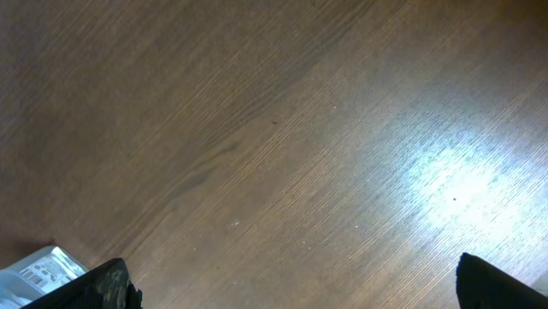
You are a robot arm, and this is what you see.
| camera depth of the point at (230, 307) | 36.5 centimeters |
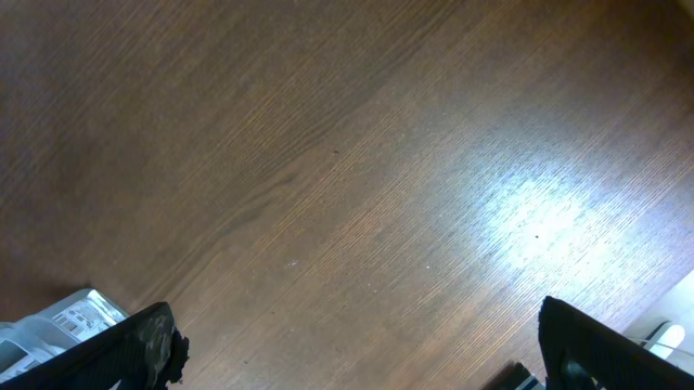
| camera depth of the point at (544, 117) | 34.4 centimeters |
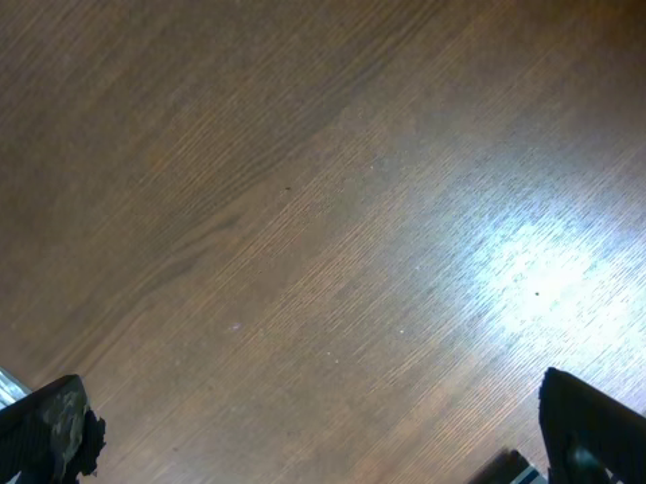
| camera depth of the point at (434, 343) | 37.1 centimeters |
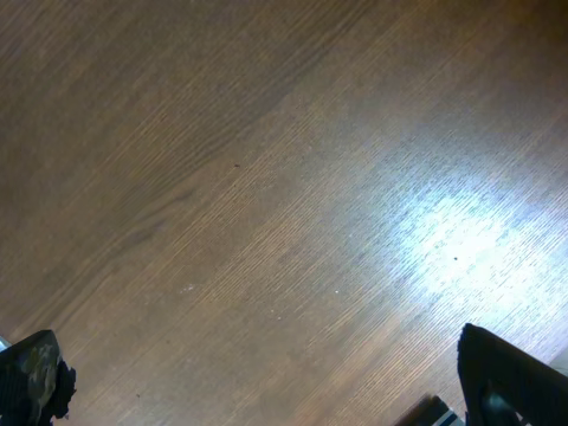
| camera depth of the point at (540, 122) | 37.2 centimeters |
